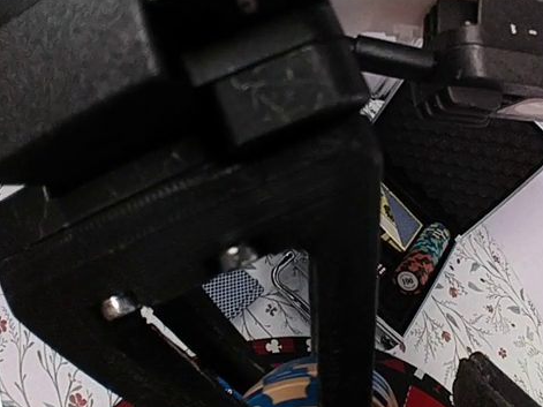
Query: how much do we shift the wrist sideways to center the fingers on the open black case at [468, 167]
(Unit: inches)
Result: 6.9 in to the right to line up with the open black case at [468, 167].
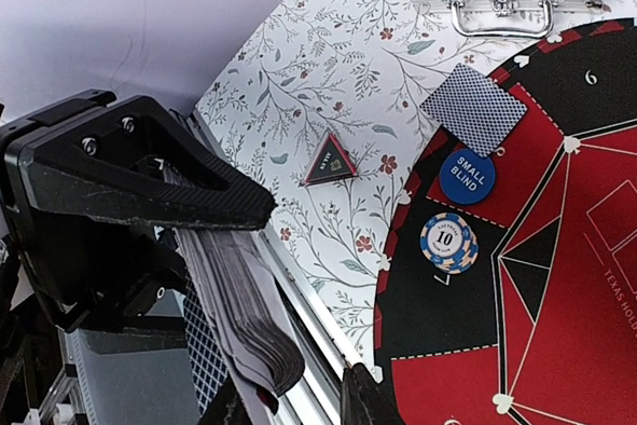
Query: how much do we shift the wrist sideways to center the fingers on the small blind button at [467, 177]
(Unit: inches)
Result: 5.6 in to the right to line up with the small blind button at [467, 177].
